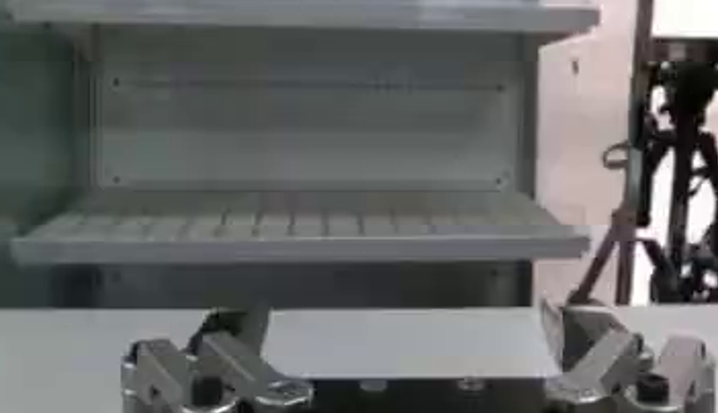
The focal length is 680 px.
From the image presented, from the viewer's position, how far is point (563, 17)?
1.022 metres

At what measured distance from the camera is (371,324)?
1.962 feet

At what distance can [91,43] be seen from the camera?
131.6 centimetres

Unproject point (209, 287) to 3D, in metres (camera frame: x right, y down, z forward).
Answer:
(-0.307, 0.164, 1.415)

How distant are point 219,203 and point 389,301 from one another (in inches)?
16.81

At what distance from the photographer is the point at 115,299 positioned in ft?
4.601

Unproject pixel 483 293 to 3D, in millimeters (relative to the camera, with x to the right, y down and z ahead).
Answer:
(269, 184, 1468)

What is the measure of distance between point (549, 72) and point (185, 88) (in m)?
0.763

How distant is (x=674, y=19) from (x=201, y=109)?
44.79 inches

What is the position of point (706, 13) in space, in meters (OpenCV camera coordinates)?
(0.855, -0.475, 1.607)

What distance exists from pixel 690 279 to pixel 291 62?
0.863 metres

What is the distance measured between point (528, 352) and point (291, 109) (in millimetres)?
932

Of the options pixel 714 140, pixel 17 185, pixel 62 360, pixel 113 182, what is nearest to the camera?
pixel 62 360

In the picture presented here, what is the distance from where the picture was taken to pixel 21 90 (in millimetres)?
1084

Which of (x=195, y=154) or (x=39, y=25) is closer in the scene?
(x=39, y=25)

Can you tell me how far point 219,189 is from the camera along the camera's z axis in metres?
1.369

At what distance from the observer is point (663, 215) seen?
1341mm

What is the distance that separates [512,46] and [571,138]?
0.246 metres

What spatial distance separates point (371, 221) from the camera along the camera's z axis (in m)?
1.179

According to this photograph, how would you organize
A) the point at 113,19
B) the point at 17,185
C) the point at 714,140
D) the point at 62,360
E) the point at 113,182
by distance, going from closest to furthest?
the point at 62,360
the point at 113,19
the point at 17,185
the point at 714,140
the point at 113,182

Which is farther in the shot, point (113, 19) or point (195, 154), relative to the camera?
point (195, 154)

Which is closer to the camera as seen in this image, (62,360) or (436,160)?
(62,360)

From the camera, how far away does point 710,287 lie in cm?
120.7
